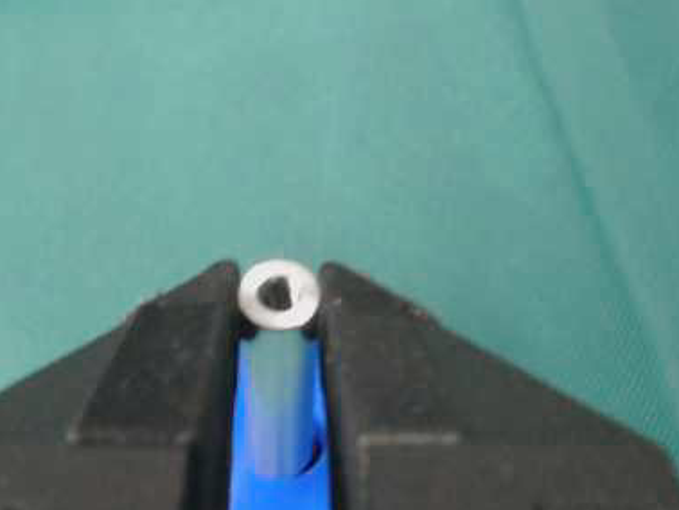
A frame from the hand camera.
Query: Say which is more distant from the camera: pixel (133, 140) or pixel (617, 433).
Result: pixel (133, 140)
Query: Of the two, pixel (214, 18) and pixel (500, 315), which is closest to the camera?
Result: pixel (500, 315)
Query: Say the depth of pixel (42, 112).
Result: 0.302 m
